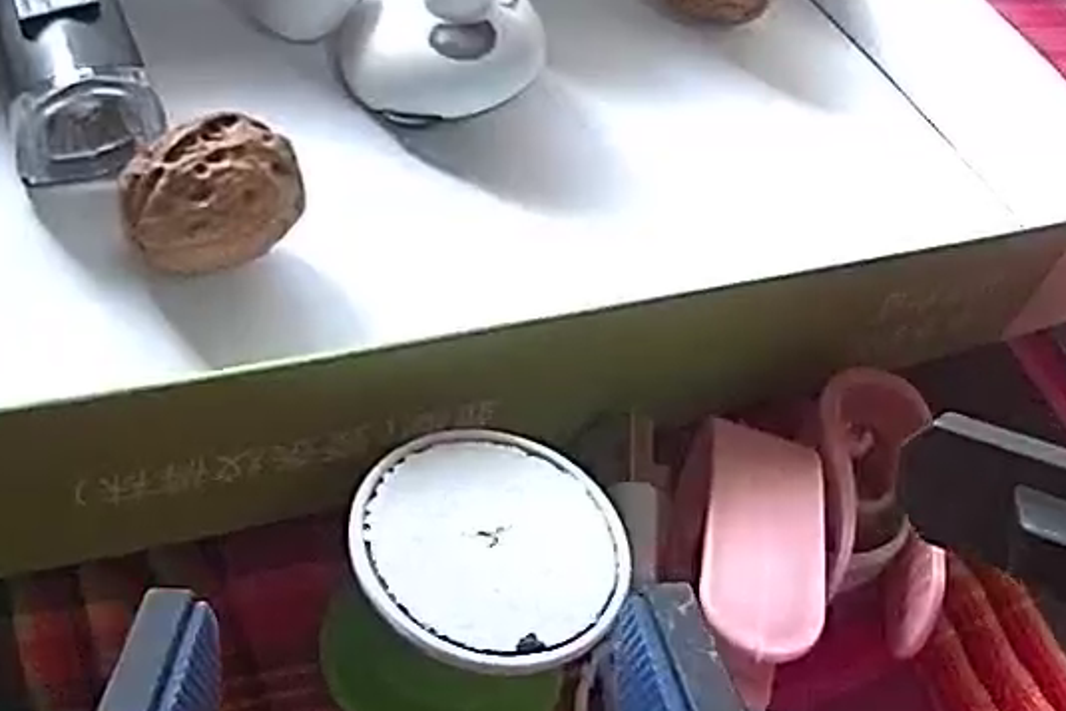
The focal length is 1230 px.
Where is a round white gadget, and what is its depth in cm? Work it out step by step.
Pixel: (487, 548)
Edges: (349, 552), (630, 552)
Span in pixels = 630 - 349 = 281 px
Real span ≈ 3.4 cm
Distance from the camera = focal length * real span / span in pixels = 1230 * 3.4 / 281 = 14.9 cm
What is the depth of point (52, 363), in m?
0.183
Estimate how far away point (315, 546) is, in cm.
17.2
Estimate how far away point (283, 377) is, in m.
0.147
